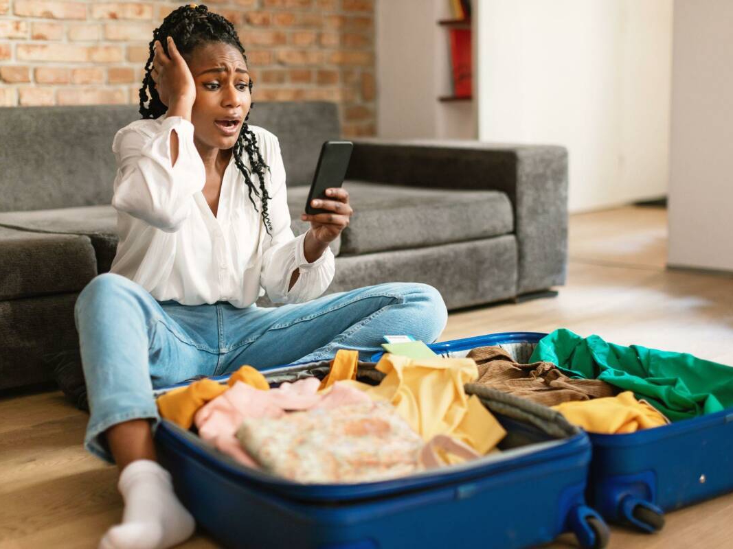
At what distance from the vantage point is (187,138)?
1746 millimetres

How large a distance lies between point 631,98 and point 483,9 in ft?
6.51

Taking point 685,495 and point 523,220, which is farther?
point 523,220

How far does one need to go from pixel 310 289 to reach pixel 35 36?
6.90 ft

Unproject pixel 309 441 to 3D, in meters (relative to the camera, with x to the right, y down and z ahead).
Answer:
(-0.08, 0.24, 1.37)

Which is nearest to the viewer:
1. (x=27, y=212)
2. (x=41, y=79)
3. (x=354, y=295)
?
(x=354, y=295)

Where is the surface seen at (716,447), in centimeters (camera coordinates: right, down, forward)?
(57, 28, 157)

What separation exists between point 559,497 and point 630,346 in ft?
2.17

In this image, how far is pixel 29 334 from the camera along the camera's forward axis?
235 centimetres

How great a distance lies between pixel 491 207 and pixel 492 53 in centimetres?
160

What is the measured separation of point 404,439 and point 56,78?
8.91ft

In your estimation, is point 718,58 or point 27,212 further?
point 718,58

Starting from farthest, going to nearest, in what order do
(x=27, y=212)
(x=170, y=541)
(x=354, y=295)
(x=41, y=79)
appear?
(x=41, y=79) → (x=27, y=212) → (x=354, y=295) → (x=170, y=541)

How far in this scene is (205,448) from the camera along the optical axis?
142 cm

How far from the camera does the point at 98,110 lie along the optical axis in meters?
3.22

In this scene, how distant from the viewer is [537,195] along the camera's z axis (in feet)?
11.3

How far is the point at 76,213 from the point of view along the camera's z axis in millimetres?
2938

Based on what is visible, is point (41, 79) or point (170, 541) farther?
point (41, 79)

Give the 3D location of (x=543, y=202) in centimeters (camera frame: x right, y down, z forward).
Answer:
(63, -26, 346)

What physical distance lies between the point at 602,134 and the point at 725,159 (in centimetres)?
223

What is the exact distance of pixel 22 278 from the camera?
2.33m

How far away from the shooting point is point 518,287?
3438 mm

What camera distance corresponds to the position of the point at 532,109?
17.1ft
